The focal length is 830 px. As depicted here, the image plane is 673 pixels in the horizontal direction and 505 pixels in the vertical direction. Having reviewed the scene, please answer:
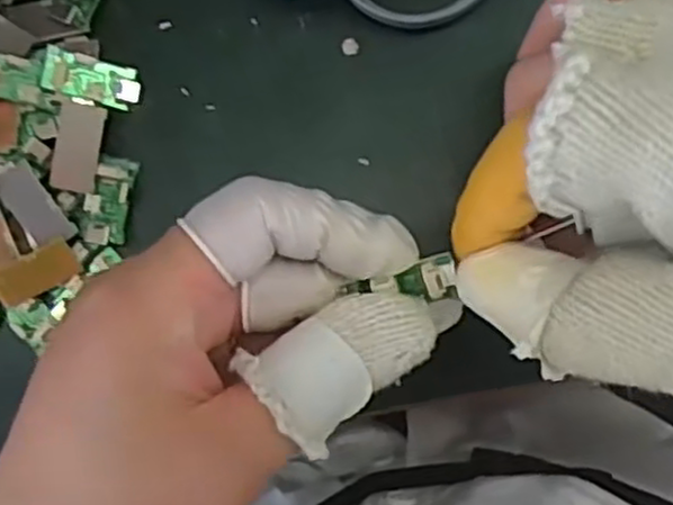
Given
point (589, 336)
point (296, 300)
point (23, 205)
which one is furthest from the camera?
point (23, 205)

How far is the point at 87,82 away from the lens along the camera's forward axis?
0.29 m

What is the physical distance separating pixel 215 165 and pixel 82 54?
59mm

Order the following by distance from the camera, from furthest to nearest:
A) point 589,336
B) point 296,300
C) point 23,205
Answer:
point 23,205, point 296,300, point 589,336

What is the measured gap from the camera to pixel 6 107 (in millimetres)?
283

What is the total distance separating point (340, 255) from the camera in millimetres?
209

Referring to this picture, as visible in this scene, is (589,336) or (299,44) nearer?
(589,336)

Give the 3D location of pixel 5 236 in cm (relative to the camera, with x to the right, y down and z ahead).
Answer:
(-11.5, -0.5, 28.4)

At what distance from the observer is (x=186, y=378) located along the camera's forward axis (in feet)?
0.63

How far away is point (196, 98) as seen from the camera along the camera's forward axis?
0.29m

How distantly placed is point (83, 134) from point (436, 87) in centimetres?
12.2

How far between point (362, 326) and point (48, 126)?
145 millimetres

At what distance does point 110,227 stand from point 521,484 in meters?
0.16

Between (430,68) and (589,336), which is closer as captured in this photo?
(589,336)

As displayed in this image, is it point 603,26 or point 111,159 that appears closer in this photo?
point 603,26

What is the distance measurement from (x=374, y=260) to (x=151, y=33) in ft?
0.46

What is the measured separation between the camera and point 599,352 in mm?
182

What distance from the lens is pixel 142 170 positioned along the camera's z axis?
29.1 centimetres

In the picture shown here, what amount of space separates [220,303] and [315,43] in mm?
126

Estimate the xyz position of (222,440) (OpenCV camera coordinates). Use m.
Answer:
(-0.028, 0.045, 0.196)

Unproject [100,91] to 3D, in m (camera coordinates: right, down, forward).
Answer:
(-0.082, -0.056, 0.288)

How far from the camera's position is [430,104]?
28.8 cm

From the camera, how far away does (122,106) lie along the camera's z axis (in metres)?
0.29
